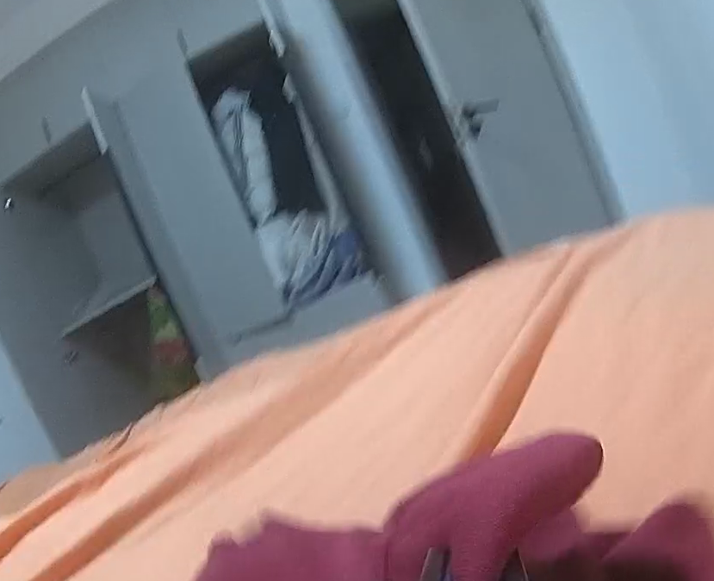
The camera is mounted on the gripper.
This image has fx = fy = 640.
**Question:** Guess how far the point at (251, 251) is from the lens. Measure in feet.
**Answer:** around 9.4 ft

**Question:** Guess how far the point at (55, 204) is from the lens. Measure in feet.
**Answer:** around 11.1 ft

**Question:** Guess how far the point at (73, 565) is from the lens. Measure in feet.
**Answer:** around 1.5 ft

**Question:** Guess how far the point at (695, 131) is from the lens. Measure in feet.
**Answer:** around 7.3 ft

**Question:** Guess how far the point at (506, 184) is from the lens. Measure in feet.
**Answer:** around 7.2 ft

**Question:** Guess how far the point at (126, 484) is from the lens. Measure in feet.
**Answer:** around 1.9 ft

